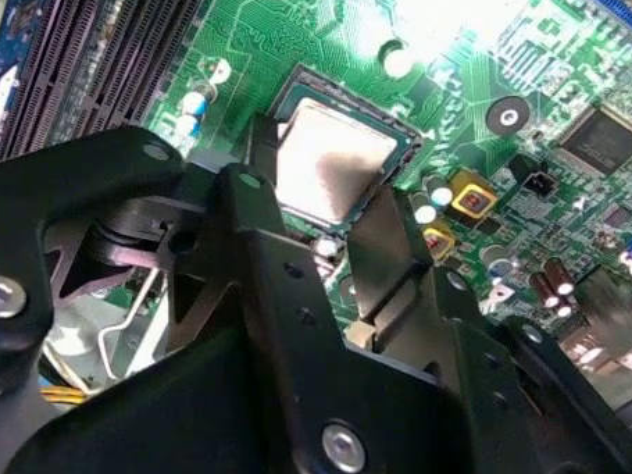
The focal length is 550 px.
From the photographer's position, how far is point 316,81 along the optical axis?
5.63 inches

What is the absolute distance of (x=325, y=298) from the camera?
0.09 metres

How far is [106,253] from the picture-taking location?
107 mm

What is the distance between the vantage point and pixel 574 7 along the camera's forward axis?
5.43 inches

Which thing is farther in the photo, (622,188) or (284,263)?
(622,188)

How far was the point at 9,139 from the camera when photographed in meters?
0.14

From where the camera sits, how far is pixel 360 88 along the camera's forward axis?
0.15 meters

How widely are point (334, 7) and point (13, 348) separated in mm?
108

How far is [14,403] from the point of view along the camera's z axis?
6.4cm

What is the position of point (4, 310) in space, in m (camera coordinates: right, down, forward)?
(-0.036, 0.009, 0.062)

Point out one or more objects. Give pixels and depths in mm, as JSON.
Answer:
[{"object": "dark socket", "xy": [359, 102], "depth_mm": 148}]

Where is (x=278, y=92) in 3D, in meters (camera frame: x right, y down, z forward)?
(-0.010, -0.039, 0.146)

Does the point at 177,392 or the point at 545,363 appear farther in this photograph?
the point at 545,363

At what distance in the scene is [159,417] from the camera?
6.3 cm

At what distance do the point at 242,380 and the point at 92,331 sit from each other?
153 mm

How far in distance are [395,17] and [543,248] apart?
94mm

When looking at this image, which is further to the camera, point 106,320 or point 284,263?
point 106,320

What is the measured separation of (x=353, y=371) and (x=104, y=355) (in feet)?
0.42
